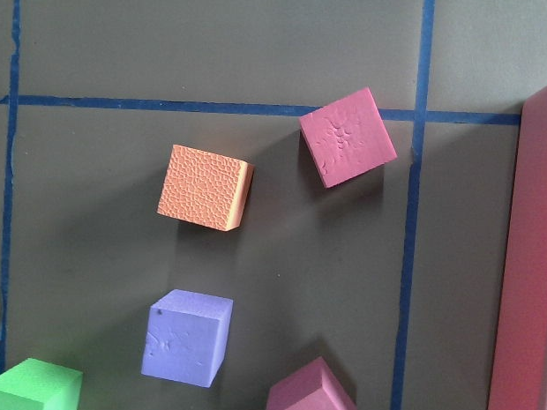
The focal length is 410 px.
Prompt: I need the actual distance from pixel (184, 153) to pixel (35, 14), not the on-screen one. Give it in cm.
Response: 23.3 cm

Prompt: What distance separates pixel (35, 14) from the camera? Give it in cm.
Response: 40.4 cm

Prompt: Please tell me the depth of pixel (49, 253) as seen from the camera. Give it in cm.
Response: 41.2 cm

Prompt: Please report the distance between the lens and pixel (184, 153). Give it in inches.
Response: 13.1 in

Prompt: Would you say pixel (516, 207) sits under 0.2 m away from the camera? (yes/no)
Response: no

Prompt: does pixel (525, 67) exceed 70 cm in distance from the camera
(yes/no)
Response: no

